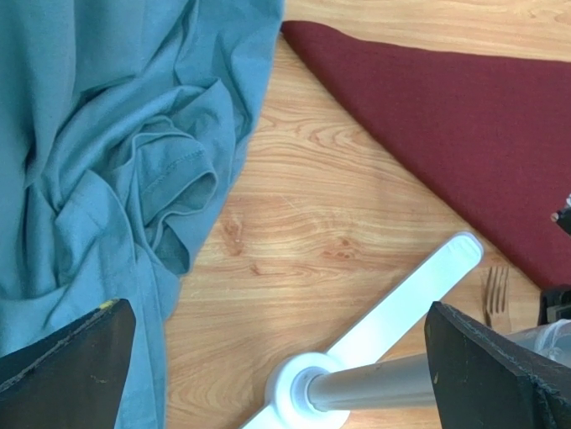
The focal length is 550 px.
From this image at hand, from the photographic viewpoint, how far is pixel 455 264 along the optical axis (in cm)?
43.8

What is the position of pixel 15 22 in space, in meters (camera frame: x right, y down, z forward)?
(-0.119, -0.084, 0.242)

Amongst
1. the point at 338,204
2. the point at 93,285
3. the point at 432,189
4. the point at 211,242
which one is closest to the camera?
the point at 93,285

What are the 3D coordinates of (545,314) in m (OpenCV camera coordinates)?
(0.168, 0.065, 0.349)

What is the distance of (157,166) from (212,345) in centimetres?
13.2

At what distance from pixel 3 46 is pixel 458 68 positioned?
414 mm

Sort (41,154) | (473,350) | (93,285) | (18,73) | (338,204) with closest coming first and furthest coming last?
1. (473,350)
2. (18,73)
3. (41,154)
4. (93,285)
5. (338,204)

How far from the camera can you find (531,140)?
530 millimetres

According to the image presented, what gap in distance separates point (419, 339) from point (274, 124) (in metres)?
0.211

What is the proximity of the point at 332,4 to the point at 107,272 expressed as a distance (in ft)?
1.079

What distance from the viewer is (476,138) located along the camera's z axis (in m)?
0.512

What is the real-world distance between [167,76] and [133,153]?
0.087 metres

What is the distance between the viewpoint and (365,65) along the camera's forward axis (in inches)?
19.61

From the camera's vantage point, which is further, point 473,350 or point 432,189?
point 432,189

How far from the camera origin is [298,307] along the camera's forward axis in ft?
1.353

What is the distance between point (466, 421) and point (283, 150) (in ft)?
1.168

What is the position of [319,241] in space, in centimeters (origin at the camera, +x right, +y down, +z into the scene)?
(2.7, 2.2, 43.6)

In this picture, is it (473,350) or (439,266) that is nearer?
(473,350)

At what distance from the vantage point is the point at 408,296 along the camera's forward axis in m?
0.419

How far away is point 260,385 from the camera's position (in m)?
0.385

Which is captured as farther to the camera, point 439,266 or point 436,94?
point 436,94

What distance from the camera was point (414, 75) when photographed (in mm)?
514

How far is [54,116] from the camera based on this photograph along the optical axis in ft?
0.942
